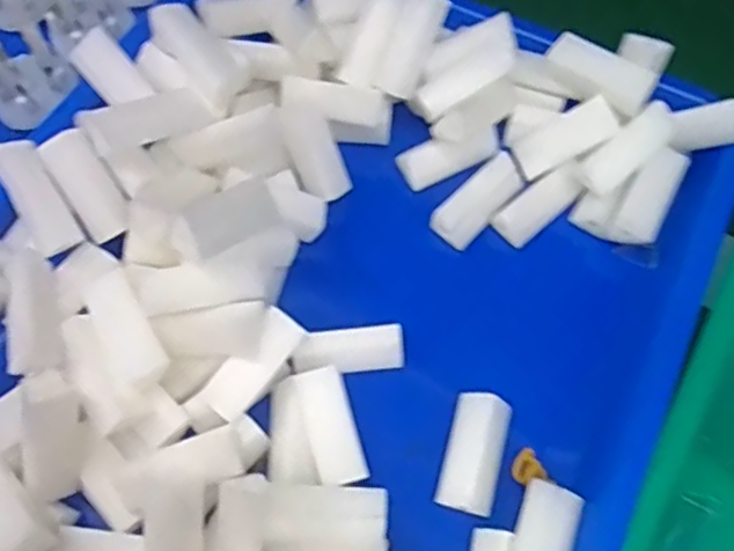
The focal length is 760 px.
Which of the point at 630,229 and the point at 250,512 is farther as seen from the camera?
the point at 630,229

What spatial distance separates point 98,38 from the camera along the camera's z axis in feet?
1.03

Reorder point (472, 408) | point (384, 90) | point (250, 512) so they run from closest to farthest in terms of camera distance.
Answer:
point (250, 512) < point (472, 408) < point (384, 90)

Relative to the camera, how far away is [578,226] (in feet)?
1.13

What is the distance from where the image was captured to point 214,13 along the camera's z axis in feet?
1.13

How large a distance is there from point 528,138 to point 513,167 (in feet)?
0.05

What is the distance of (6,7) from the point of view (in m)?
0.36

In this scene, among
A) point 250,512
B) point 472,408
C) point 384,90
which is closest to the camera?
point 250,512

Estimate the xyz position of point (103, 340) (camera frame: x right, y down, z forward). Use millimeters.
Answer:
(-100, 25, 287)

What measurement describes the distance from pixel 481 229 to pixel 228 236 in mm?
117

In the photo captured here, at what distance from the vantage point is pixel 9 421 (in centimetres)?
28.2

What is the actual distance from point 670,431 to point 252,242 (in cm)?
17.7

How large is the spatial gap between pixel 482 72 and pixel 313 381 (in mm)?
161

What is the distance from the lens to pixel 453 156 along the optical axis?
1.150 feet

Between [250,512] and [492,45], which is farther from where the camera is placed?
[492,45]

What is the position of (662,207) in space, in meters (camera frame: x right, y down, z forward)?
(0.128, -0.029, 0.328)

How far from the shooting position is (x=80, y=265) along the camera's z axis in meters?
0.31

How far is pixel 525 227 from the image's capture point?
0.34 meters

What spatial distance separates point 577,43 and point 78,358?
24.7 cm

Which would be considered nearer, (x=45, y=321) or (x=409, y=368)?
(x=45, y=321)

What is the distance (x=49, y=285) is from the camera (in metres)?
0.29

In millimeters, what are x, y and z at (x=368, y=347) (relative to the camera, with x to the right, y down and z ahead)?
(1, 30, 315)

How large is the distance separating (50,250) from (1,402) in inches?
2.51
